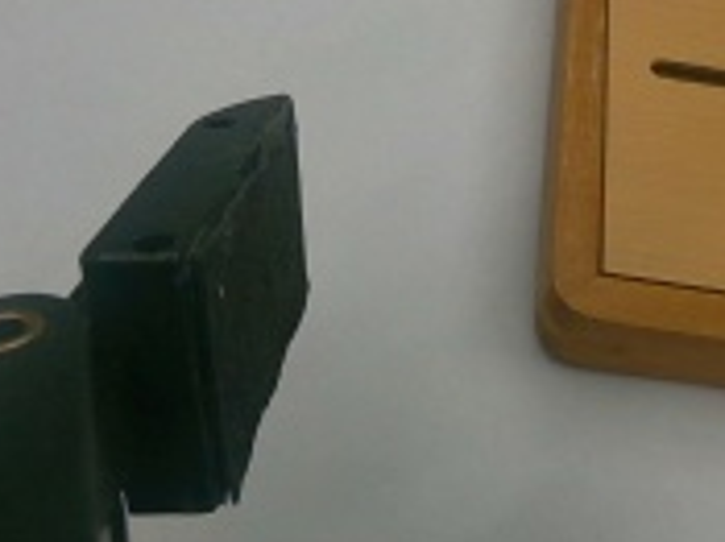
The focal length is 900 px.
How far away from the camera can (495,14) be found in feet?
0.724

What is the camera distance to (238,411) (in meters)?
0.087

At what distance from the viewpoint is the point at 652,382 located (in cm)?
17.0

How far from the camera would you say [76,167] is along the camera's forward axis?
0.196 m

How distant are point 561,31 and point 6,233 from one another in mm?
126

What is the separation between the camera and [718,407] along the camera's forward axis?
0.547 ft

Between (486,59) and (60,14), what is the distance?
0.102 meters

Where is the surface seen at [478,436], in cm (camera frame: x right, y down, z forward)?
(2.2, 3.0, 16.5)

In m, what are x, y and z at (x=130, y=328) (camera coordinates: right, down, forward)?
(-0.019, 0.005, 0.079)

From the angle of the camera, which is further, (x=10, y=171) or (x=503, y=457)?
(x=10, y=171)

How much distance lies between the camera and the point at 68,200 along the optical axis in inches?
7.53

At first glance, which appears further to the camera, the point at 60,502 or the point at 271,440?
the point at 271,440

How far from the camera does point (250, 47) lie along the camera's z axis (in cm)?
21.4

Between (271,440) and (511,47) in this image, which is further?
(511,47)

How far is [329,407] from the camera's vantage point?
16.8 cm

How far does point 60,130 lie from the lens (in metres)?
0.201

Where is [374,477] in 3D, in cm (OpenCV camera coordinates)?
(0.3, 3.6, 16.1)

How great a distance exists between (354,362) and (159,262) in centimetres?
9.8

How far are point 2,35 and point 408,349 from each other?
0.402ft

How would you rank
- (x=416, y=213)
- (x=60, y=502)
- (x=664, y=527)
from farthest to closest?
(x=416, y=213) > (x=664, y=527) > (x=60, y=502)

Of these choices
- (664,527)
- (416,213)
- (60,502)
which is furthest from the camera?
(416,213)

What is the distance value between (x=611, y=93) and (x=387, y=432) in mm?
83

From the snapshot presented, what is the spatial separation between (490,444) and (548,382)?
0.056 ft
